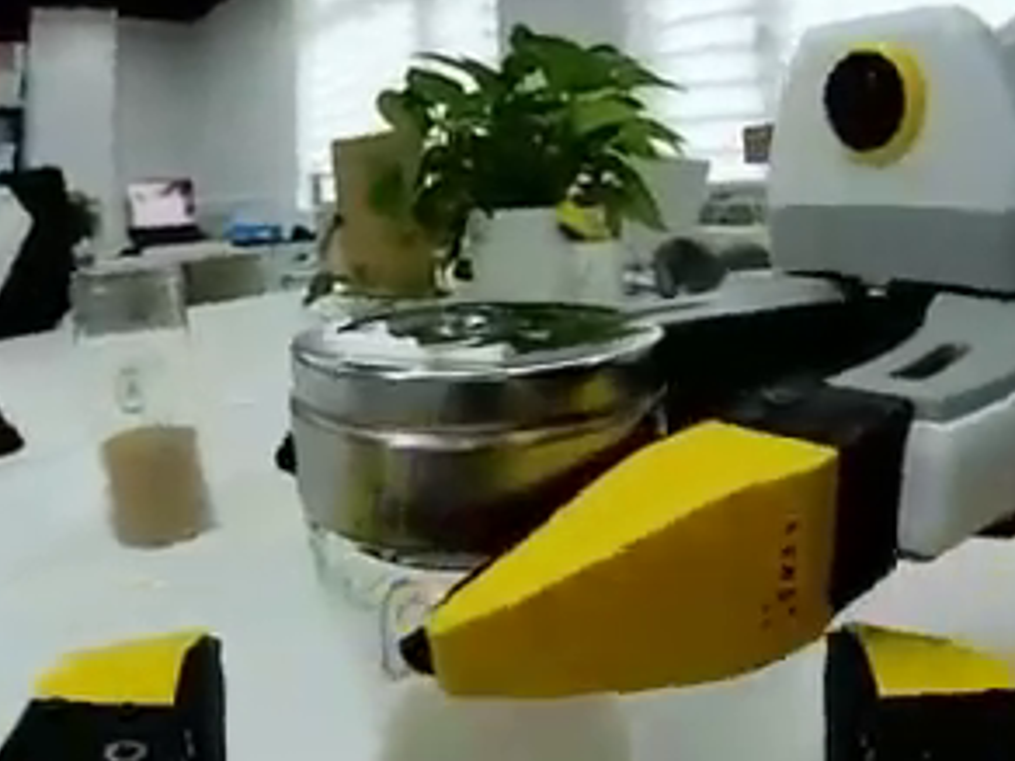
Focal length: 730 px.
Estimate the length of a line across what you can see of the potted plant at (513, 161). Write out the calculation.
Physical size ≈ 36.1 cm
Endpoints: (397, 135), (651, 193)
Apparent size = sqrt((651 - 397)^2 + (193 - 135)^2) = 261 px
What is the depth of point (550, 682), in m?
0.068
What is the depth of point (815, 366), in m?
0.146
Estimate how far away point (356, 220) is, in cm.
106.5
